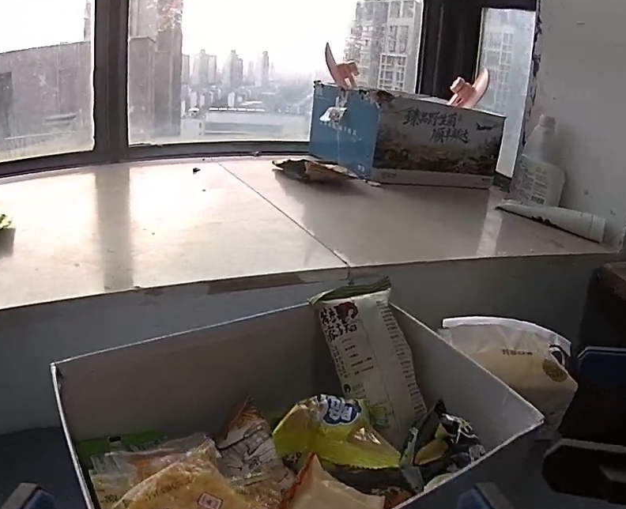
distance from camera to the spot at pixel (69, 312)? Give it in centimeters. It's about 36.5cm away.
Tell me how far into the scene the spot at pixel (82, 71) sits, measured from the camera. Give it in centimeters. It's 78.8cm away.
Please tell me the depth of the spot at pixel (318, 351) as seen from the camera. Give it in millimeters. Maybe 427mm.
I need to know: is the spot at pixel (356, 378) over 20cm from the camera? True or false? True.
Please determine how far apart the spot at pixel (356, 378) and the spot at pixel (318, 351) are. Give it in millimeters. Estimated: 55mm.
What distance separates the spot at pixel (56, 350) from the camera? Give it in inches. Estimated at 14.6in.
